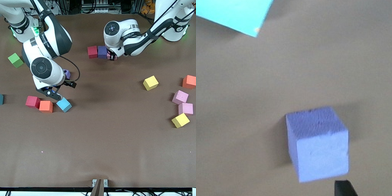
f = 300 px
> Which one is more in the foreground, the lone purple block at pixel (318,144) or pixel (220,2)?
The nearer one is pixel (220,2).
> How far away from the viewer does pixel (359,26) sit in m?
Looks like 0.340 metres.
> How far away does pixel (290,187) sit from the point where this was shot in m?
It's 0.429 metres away.
> Of pixel (373,85) and pixel (259,47), which has the smaller depth?
Pixel (259,47), I think.
> how far the lone purple block at pixel (318,144) from pixel (359,26)
In m, please.
About 0.141 metres apart.
> What depth would a depth sensor at the camera report for pixel (335,131) in m?
Pixel (335,131) sits about 0.334 metres away.
> Tell me how far it is between pixel (259,47) and pixel (220,2). In m, please.
Roughly 0.091 metres.
> Work out how far pixel (312,99) is from the camera's viewpoint. In m, please.
Around 0.371 metres.
